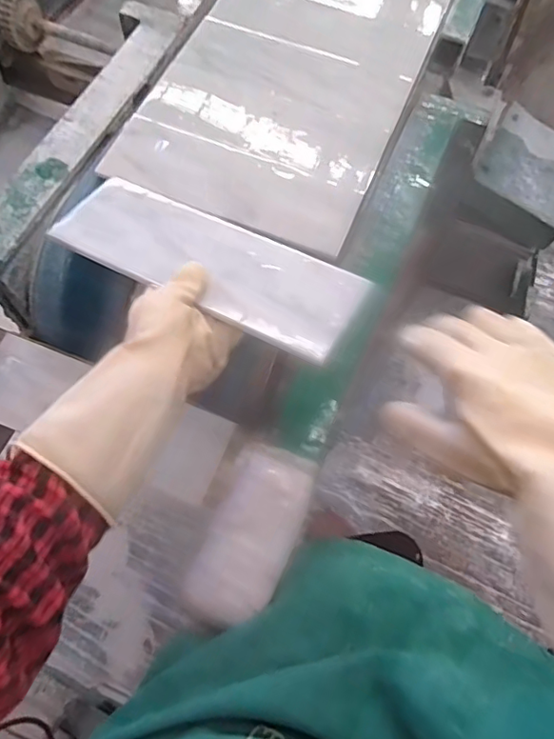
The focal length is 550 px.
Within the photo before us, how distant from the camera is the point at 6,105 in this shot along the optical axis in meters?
1.609

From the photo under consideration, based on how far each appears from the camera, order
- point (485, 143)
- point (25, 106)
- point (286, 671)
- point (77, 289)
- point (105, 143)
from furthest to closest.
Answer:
point (25, 106) → point (485, 143) → point (105, 143) → point (77, 289) → point (286, 671)

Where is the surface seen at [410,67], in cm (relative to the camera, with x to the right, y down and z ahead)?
(18.0, -40.7, 74.3)

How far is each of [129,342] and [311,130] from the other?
1.365ft

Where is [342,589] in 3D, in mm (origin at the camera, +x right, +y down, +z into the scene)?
(62, 209, 526)

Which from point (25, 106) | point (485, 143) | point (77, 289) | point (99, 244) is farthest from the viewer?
point (25, 106)

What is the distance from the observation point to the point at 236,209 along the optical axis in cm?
65.2

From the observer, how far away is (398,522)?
3.990 feet

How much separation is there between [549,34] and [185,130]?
3.295ft

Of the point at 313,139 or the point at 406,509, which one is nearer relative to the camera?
the point at 313,139

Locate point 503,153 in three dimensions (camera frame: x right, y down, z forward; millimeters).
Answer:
(482, -459, 1175)

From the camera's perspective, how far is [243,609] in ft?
1.584

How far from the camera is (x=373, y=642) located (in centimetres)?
51.4

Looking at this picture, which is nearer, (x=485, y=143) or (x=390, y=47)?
(x=390, y=47)

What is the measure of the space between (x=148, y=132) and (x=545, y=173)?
0.909 metres

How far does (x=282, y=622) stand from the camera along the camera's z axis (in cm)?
48.3

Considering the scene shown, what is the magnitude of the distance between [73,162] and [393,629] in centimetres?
65.6

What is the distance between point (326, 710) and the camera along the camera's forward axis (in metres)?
0.447

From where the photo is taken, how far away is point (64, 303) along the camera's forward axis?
2.093ft

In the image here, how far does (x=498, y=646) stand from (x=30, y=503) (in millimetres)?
449

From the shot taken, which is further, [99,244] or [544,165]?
[544,165]

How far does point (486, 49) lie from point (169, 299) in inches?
42.53

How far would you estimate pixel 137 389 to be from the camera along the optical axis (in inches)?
15.65
